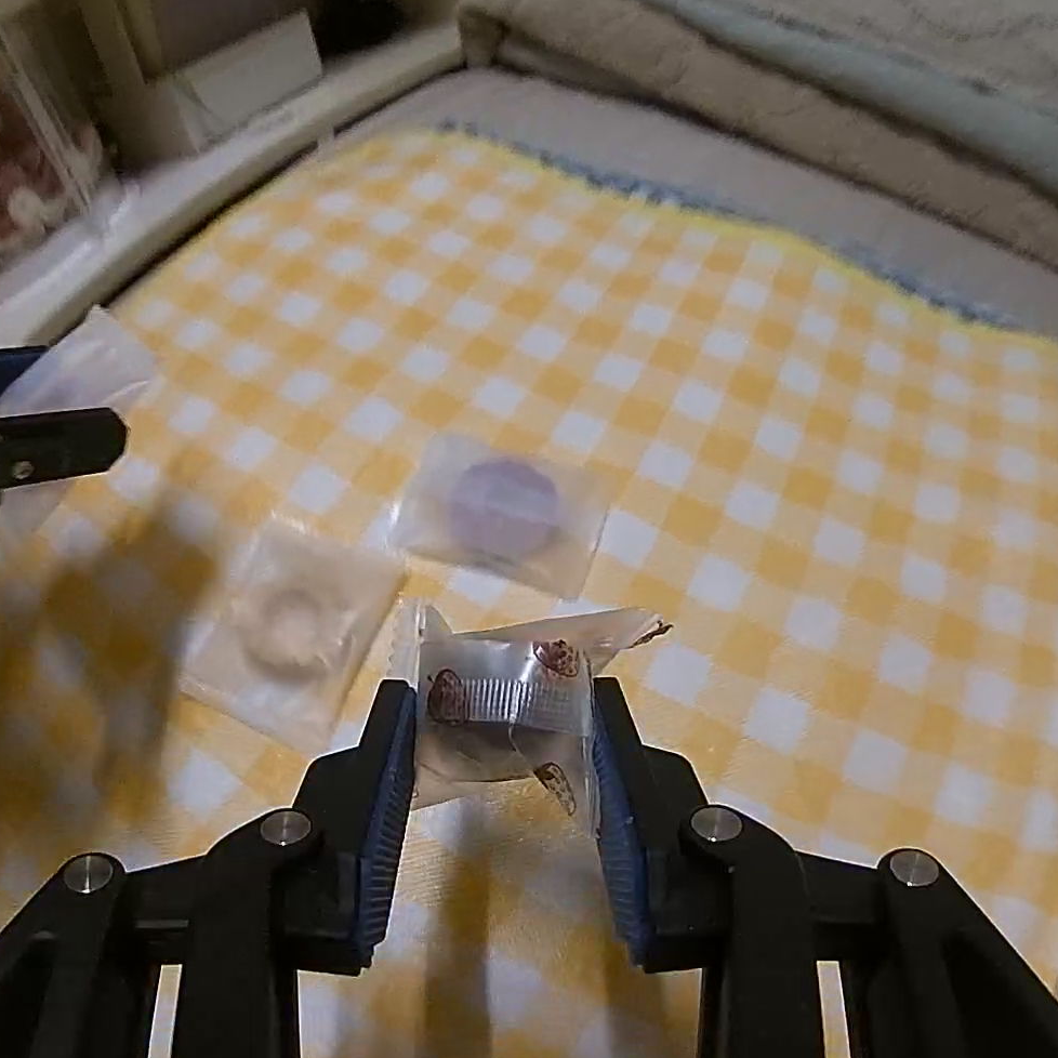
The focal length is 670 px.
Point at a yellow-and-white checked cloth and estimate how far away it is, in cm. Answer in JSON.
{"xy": [979, 610], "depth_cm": 21.0}
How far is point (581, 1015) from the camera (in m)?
0.157
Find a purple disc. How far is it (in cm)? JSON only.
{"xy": [504, 507], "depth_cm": 25.5}
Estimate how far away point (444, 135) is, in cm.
40.0
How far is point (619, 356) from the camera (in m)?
0.296
